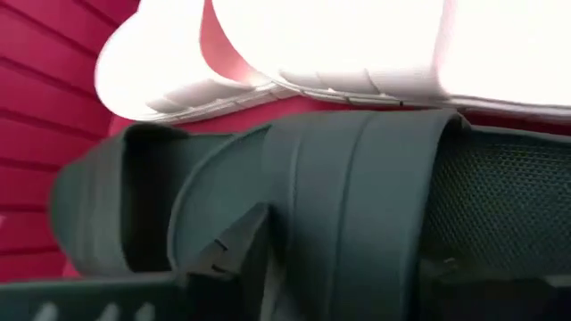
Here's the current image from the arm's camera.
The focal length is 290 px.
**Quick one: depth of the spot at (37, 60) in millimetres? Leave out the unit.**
207

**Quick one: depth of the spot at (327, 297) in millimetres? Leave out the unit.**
85

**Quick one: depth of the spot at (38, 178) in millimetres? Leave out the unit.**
213

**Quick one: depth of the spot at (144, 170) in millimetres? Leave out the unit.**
153

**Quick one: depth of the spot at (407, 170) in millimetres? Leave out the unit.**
75

